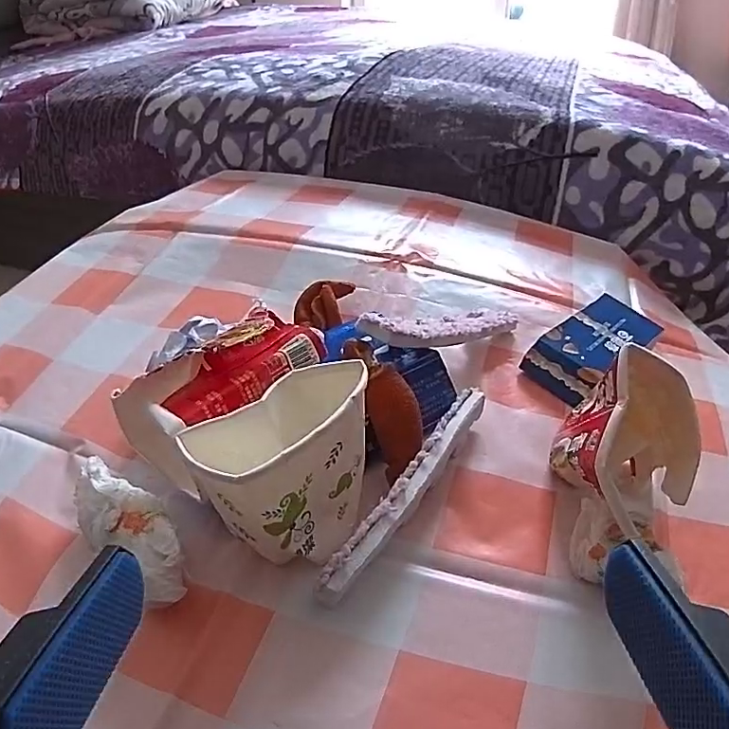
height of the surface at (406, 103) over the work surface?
6.9 centimeters
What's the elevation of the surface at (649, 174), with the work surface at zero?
5.0 centimeters
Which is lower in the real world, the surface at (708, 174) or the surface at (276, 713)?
The surface at (276, 713)
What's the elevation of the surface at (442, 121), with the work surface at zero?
5.8 centimeters
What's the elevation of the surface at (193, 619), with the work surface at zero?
0.0 centimeters
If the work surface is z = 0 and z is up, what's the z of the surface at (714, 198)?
4.8 centimeters
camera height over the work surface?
23.5 centimeters
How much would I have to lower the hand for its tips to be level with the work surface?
12.1 centimeters
